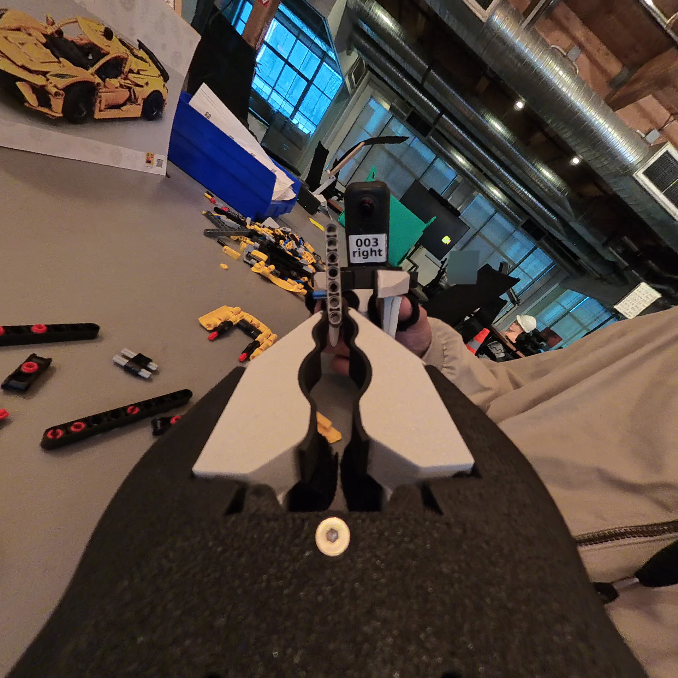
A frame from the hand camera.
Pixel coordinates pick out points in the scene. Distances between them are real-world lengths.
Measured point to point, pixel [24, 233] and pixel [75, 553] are 229 mm apart.
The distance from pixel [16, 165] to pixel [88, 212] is 66 mm.
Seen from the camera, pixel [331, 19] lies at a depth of 4182 mm.
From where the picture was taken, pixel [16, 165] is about 261 mm away.
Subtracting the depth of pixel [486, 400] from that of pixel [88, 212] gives -92 mm.
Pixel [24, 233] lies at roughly 210 mm from the camera.
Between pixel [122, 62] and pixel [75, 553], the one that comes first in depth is pixel [75, 553].
